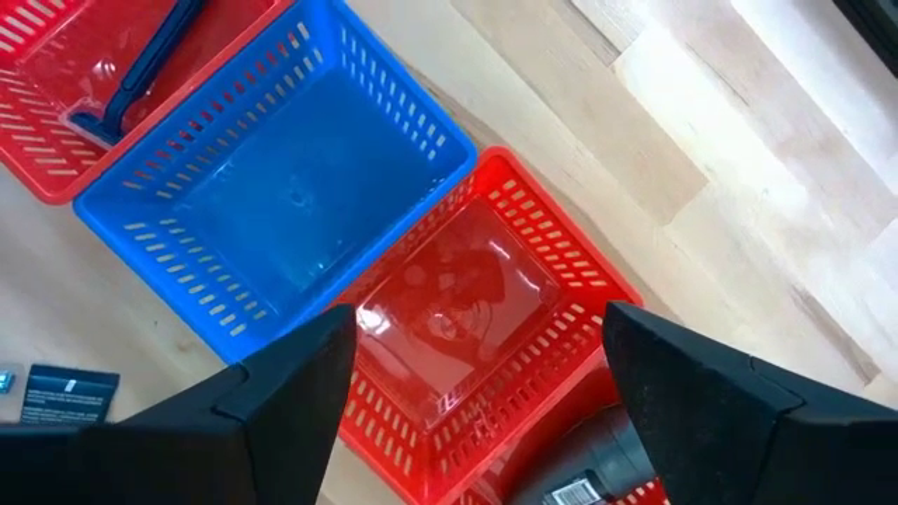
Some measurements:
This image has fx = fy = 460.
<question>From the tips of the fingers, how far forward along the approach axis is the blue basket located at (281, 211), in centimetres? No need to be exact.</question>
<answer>16 cm</answer>
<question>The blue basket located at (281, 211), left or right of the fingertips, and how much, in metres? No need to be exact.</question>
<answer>0.11 m to the left</answer>
